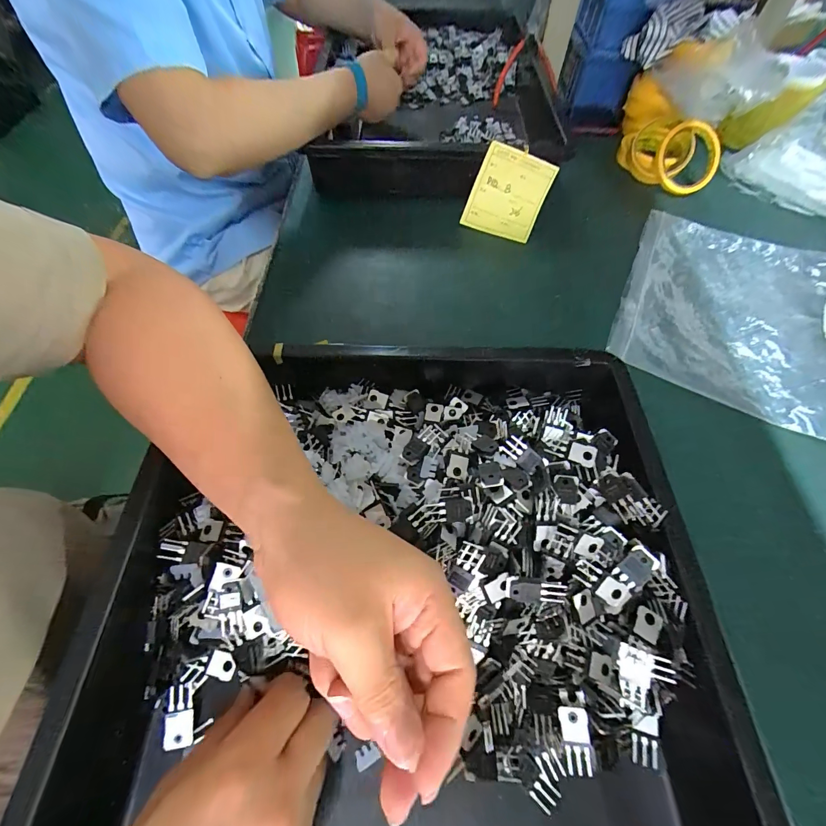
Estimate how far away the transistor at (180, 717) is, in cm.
24.3
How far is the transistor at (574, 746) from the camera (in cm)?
23.4
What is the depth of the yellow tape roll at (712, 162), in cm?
56.3
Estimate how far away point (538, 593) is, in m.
0.23
